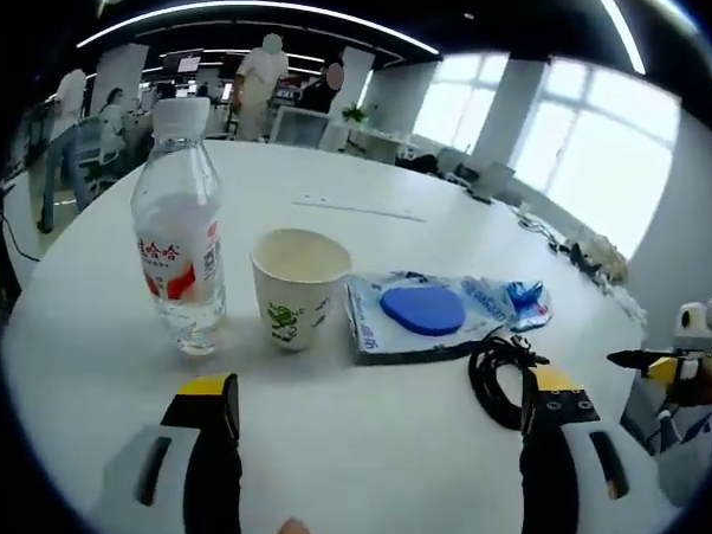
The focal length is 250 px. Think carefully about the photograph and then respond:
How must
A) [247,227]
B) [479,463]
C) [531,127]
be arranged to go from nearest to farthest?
[479,463]
[247,227]
[531,127]

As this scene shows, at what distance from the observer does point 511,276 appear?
0.444 m

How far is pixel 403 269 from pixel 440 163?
275.7 cm

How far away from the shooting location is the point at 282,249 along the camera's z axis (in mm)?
194

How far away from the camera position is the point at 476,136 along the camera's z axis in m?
2.797

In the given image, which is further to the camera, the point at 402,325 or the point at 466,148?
the point at 466,148

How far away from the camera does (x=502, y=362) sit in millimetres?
238

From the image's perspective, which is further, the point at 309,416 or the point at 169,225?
the point at 309,416

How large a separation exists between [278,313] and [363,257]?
0.200 meters

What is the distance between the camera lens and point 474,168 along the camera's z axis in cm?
276.4

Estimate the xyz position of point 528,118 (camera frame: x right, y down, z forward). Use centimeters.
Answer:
(190.3, -169.2, 195.8)

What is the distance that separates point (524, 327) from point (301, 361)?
1.020 feet

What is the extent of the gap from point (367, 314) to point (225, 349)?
138 millimetres

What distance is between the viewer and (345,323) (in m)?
0.241

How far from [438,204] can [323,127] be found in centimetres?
141.6

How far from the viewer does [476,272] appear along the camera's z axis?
408mm

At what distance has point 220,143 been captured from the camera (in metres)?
0.741

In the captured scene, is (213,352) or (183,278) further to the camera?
(213,352)

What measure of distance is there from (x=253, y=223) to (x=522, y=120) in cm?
309.7

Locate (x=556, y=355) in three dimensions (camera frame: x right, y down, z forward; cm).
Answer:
(29.8, 13.4, 26.8)

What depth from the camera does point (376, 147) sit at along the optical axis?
357.7 centimetres

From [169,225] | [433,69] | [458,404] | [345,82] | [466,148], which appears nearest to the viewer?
[169,225]

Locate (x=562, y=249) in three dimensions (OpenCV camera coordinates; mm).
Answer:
(969, -88, 885)
